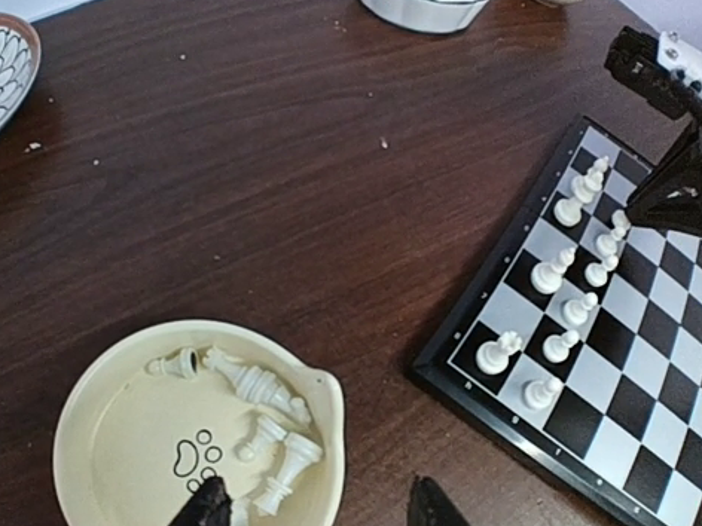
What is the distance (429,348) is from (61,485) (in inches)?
7.50

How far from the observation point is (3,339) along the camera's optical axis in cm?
23.2

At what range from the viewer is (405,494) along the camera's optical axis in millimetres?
234

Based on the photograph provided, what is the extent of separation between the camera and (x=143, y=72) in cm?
35.0

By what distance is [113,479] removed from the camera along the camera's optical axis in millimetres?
203

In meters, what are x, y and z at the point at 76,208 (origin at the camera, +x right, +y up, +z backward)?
(-0.173, 0.033, -0.281)

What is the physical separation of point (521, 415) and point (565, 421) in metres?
0.028

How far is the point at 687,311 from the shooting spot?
30.1 cm

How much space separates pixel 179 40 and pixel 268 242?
0.215 m

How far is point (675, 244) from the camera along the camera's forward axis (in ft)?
1.089

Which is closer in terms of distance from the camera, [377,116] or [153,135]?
[153,135]

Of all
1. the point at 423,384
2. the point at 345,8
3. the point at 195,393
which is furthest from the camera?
the point at 345,8

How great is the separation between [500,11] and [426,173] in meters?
0.281

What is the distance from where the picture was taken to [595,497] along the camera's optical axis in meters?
0.230

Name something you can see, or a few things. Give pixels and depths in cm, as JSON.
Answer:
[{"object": "cream dish", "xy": [116, 467], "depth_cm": 20.6}]

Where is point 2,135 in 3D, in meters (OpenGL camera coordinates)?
(-0.257, 0.092, -0.299)

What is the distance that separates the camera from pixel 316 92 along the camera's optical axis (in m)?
0.365

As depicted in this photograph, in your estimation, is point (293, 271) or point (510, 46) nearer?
point (293, 271)
